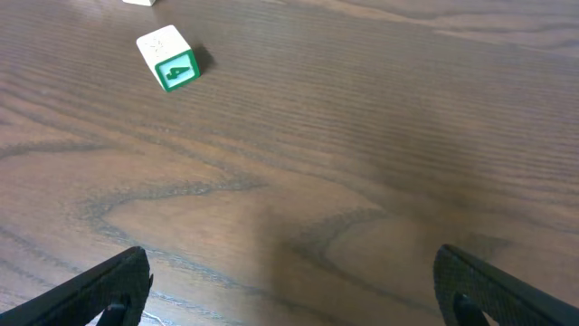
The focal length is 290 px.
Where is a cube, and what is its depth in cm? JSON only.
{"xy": [164, 46], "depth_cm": 20.8}
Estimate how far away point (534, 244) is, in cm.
18.2
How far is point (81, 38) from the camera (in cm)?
25.0
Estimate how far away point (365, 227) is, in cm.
18.5
